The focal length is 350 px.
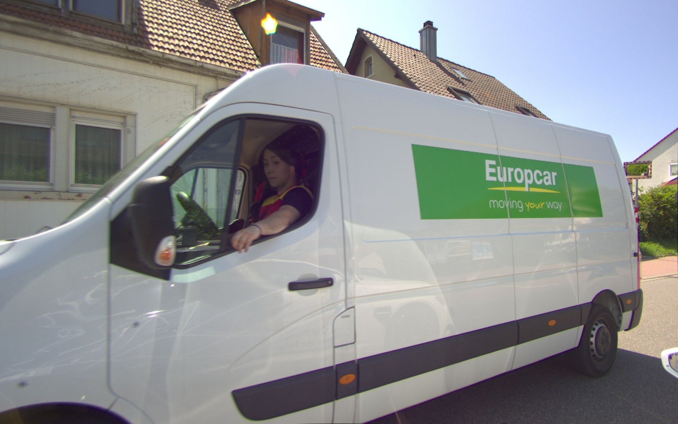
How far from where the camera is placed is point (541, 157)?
3.19 metres

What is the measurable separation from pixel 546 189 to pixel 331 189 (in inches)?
78.7

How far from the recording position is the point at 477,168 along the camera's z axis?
8.86 ft

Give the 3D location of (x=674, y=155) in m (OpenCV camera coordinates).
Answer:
(37.84, -6.47, 39.48)

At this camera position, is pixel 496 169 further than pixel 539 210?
No

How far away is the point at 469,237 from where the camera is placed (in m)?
2.54

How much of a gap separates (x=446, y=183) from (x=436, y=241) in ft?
1.39

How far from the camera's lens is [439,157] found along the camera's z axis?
251cm

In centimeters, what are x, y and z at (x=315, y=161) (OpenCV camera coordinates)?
(-17, -33, 229)

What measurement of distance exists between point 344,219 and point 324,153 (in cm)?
44

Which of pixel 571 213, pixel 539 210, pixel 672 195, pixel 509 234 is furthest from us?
pixel 672 195

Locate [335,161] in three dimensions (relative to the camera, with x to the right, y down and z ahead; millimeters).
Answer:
(-46, -375, 2538)

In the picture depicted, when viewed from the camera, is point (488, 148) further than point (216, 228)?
Yes

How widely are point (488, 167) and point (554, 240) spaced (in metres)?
0.97

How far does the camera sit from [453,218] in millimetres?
2484

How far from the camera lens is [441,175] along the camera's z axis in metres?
2.48

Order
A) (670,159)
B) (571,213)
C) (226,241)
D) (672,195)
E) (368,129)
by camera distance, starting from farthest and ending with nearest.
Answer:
1. (670,159)
2. (672,195)
3. (571,213)
4. (368,129)
5. (226,241)

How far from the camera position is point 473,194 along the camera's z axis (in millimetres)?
2633

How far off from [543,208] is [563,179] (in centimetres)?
48

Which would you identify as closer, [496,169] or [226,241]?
[226,241]

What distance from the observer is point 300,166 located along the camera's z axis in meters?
2.01

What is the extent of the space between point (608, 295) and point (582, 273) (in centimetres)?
111

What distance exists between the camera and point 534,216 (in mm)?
2915
